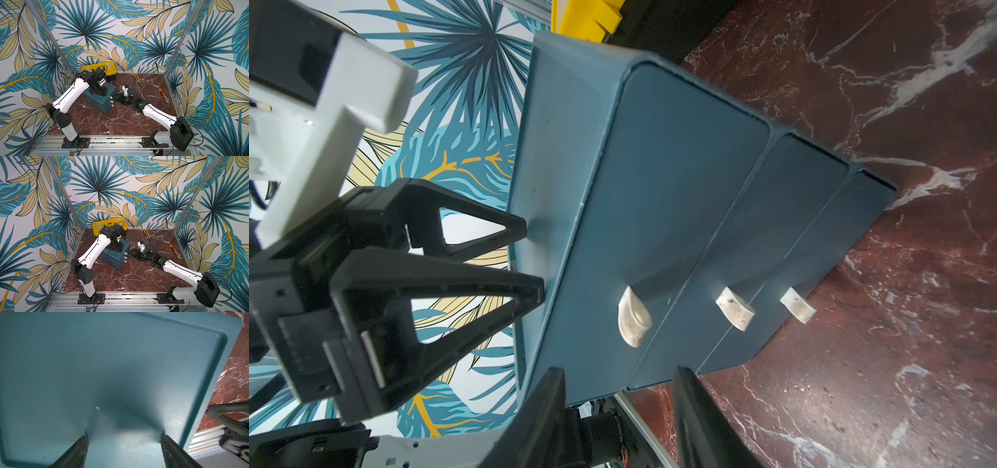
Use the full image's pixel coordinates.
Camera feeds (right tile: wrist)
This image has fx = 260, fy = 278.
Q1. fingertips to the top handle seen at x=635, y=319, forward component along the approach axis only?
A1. The top handle seen at x=635, y=319: 1.2 in.

